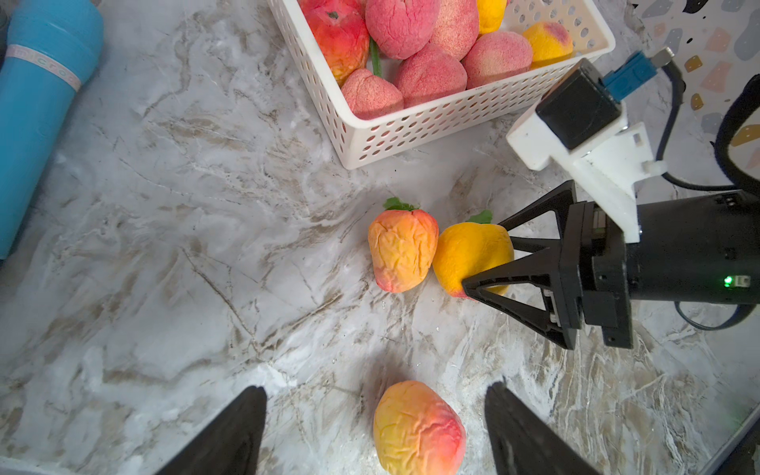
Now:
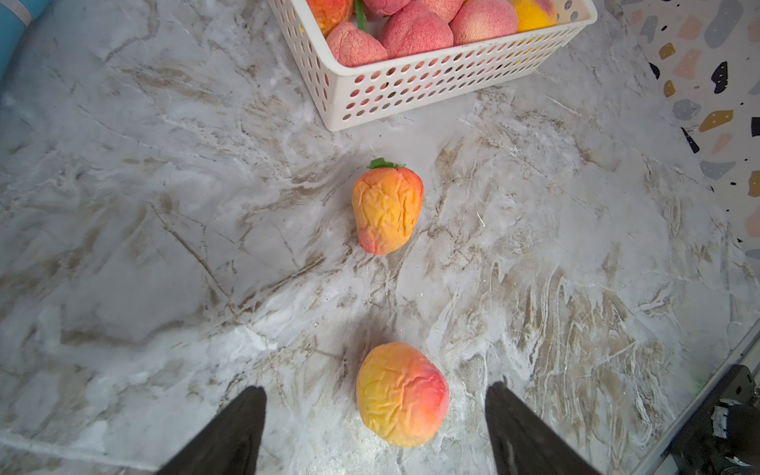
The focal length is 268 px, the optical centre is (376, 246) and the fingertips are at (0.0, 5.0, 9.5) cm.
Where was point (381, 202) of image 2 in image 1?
[397, 245]
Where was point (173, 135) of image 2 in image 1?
[202, 182]
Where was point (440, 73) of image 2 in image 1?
[454, 111]
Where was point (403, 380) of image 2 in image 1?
[419, 426]
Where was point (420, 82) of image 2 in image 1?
[434, 121]
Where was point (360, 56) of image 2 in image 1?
[375, 102]
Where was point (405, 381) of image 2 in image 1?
[421, 427]
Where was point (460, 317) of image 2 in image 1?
[476, 351]
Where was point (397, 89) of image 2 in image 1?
[411, 129]
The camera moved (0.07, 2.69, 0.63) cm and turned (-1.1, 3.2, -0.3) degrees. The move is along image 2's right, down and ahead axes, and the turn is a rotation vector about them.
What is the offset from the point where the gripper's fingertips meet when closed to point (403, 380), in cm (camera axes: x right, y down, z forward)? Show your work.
In image 1: (419, 426)
Lens distortion: small, but non-square pixels can throw off triangulation
Estimated depth: about 17.8 cm
Right of the camera: about 1.8 cm
Down from the camera: about 8.3 cm
Offset = (right, down, depth) - fingertips = (1.8, 8.3, 17.8) - (0.0, 5.0, 9.5) = (1.8, 3.3, 8.3) cm
Between the fingers? no
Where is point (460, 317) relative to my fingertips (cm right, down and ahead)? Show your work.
In image 1: (476, 351)
Lens distortion: small, but non-square pixels can throw off triangulation
Estimated depth: about 26.8 cm
Right of the camera: about 8.4 cm
Down from the camera: about 6.6 cm
Offset = (right, down, depth) - fingertips = (8.4, 6.6, 26.8) - (0.0, 5.0, 9.5) = (8.4, 1.6, 17.3) cm
Between the fingers? no
